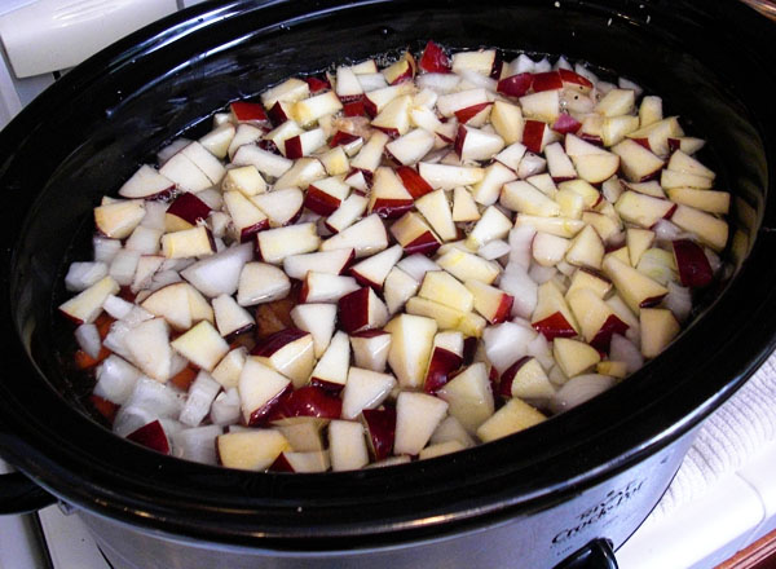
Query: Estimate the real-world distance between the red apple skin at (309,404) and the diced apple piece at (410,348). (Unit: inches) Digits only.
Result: 1.8
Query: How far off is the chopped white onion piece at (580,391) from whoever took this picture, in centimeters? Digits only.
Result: 45.4
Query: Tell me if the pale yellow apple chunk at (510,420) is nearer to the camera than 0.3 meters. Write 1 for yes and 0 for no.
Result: 0
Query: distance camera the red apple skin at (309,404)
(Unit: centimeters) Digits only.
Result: 45.8
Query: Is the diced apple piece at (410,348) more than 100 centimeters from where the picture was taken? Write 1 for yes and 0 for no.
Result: 0
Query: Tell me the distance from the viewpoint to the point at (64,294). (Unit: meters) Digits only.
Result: 0.523
